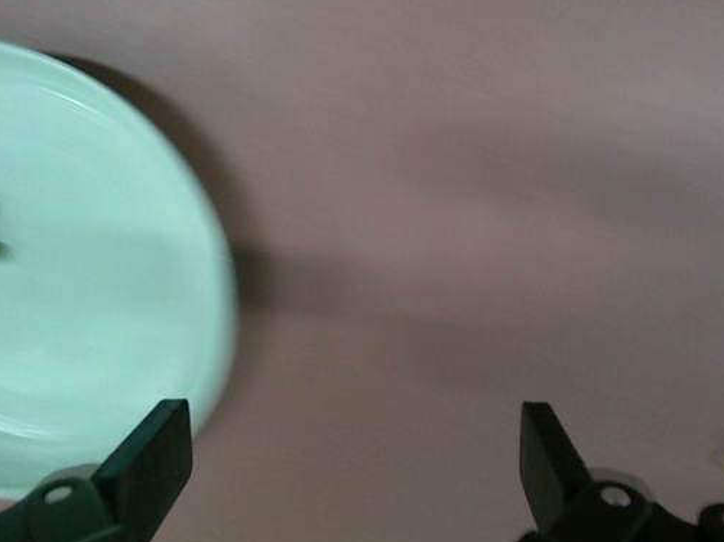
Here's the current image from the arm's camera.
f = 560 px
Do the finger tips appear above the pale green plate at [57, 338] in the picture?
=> No.
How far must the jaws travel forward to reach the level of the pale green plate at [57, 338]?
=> 3.6 in.
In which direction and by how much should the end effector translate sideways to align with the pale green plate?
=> Left: 5.7 in.
